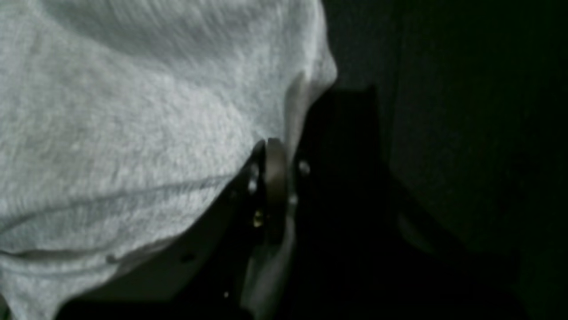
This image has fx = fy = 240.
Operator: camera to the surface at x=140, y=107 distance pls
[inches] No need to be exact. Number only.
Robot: 5
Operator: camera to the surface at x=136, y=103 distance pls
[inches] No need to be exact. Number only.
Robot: 5
